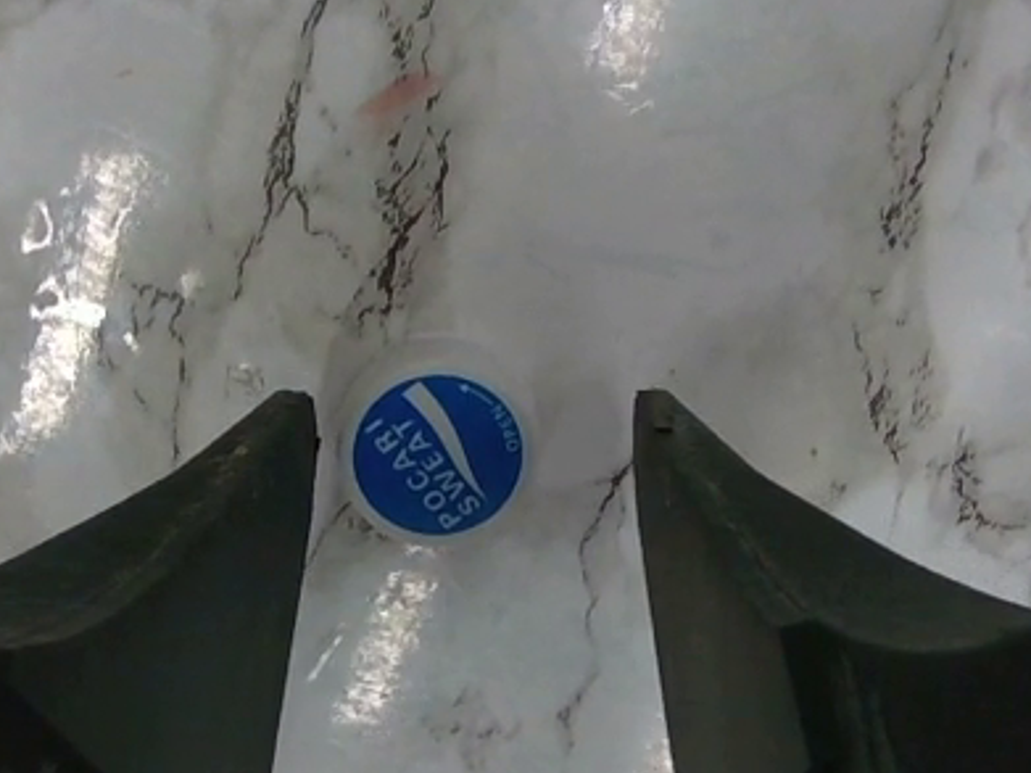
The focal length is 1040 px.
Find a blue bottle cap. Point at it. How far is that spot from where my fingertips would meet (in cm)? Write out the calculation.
Where the fingertips would meet: pixel (470, 417), depth: about 14.9 cm
Blue bottle cap: pixel (436, 457), depth: about 14.9 cm
Ahead = object depth - fingertip depth = 14.9 - 14.9 = 0.0 cm
Right of the fingertips: about -0.5 cm
Down from the fingertips: about 0.6 cm
Straight-line distance = sqrt(ahead^2 + right^2 + down^2) = sqrt(0.0^2 + (-0.5)^2 + 0.6^2) = 0.8 cm
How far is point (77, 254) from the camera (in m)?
0.156
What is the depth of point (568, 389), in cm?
16.5
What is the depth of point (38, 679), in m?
0.063
